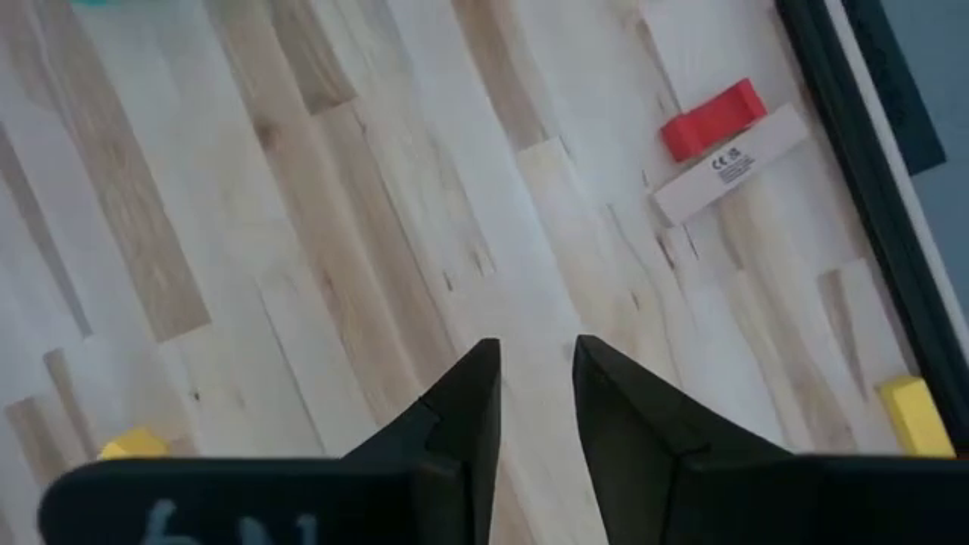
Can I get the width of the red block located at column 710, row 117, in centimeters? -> 3.1
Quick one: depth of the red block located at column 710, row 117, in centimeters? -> 35.9
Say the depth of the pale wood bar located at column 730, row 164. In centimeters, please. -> 36.2
